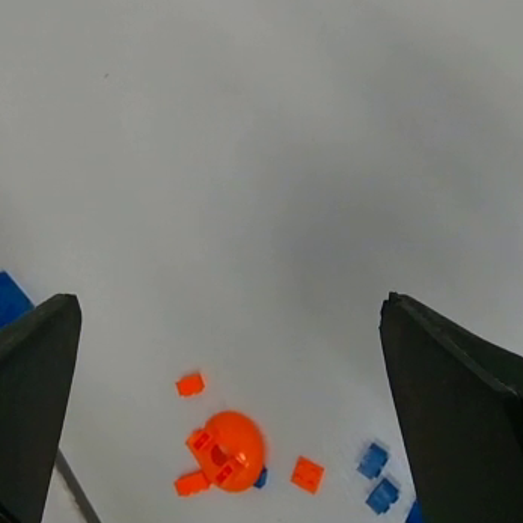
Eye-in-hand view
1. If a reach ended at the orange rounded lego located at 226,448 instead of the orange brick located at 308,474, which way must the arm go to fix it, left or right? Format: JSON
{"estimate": "right"}
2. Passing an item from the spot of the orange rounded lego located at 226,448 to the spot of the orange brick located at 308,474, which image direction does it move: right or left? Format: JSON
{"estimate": "right"}
